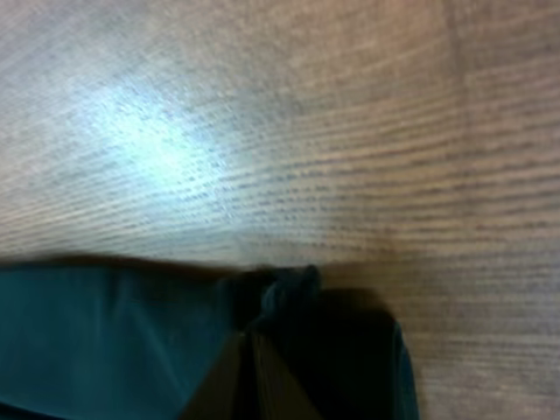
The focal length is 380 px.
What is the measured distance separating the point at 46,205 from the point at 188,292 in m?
0.087

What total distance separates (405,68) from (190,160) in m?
0.076

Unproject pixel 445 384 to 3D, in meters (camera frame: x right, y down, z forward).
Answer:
(0.051, 0.054, 0.121)

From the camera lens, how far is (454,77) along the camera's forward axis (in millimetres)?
100

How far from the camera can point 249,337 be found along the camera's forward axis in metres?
0.086

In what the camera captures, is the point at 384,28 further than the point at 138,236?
No

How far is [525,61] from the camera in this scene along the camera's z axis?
0.094m

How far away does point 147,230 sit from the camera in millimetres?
152

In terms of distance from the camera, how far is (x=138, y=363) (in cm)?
16.2

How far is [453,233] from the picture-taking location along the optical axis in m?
0.109

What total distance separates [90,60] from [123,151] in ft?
0.123

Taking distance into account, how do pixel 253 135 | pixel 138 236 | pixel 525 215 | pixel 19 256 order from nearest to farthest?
pixel 525 215
pixel 253 135
pixel 138 236
pixel 19 256

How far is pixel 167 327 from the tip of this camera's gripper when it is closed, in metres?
0.069

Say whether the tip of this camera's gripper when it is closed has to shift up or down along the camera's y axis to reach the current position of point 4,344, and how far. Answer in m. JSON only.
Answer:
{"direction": "down", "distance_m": 0.042}

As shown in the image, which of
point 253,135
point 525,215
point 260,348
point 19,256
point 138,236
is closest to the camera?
point 260,348

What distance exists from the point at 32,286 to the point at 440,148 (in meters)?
0.196

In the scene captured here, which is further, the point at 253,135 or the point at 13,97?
the point at 13,97

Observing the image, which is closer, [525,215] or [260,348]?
[260,348]

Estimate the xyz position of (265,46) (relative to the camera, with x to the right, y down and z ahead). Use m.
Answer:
(-0.005, -0.050, 0.115)

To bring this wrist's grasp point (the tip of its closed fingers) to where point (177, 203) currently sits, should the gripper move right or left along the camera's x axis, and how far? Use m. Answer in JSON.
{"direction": "left", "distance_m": 0.031}

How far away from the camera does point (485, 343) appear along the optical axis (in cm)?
11.3

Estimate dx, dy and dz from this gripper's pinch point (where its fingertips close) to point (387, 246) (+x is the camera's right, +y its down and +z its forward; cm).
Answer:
(4.0, -2.3, 2.2)

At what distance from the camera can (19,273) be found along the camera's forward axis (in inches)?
7.43

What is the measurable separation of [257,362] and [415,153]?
7.0 cm

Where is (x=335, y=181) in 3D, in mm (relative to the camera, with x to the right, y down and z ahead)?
(17, -9, 118)

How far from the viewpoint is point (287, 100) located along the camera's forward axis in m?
0.117

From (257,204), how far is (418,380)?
3.02 inches
